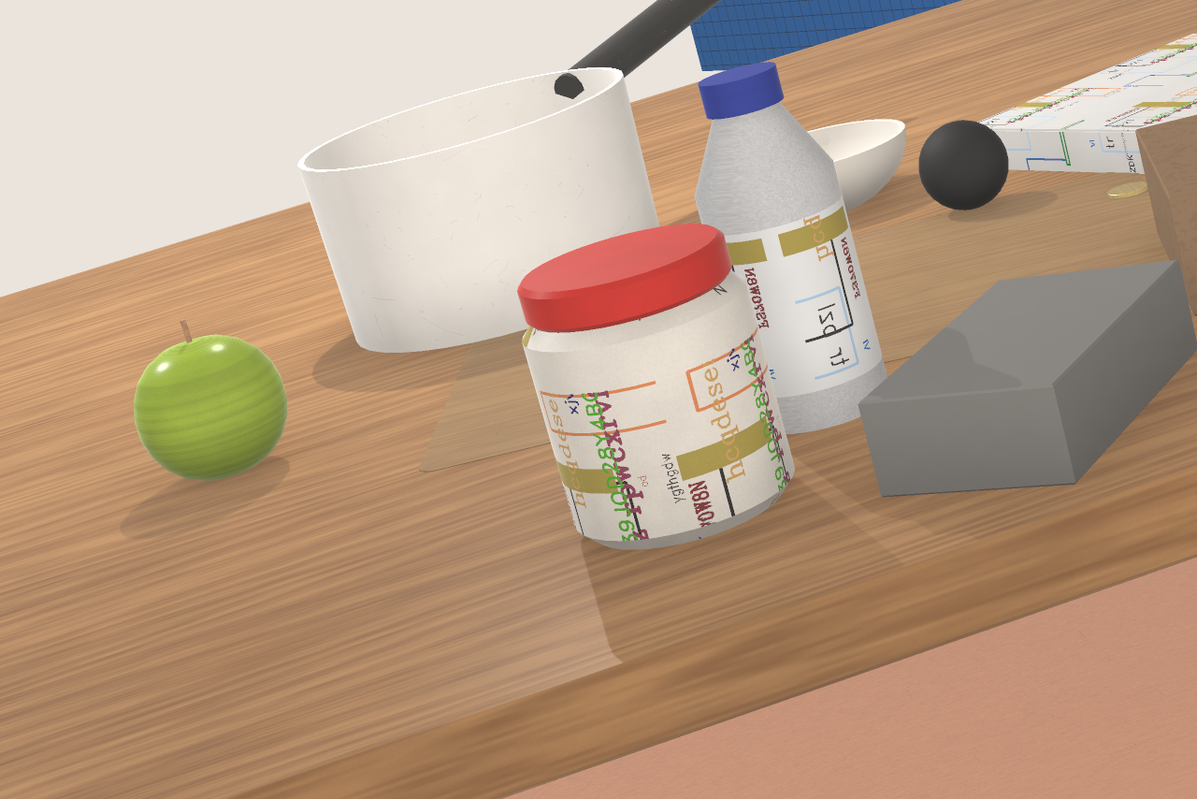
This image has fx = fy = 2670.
Estimate the distance from the camera to the point at 253,420. In centimeters, please. Answer in JSON.

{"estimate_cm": 115}

Estimate the distance from the camera to the coin at pixel 1128,190. In centimeters, please. Answer in JSON.

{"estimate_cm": 122}

Estimate the distance from the camera to the pot at pixel 486,196. In centimeters, please. Answer in JSON.

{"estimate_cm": 127}

Estimate the distance from the camera to the ball at pixel 963,165. In centimeters, please. Answer in JSON.

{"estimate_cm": 125}

Estimate the distance from the camera to the box at pixel 1030,381. In centimeters, please. Answer in JSON.

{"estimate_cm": 87}

Estimate the distance from the camera to the point at 1095,798. In centimeters, please. Answer in JSON.

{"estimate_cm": 229}

Determine whether the point at 319,259 is located at a distance greater than 300 cm from the camera. Answer in JSON.

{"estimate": false}

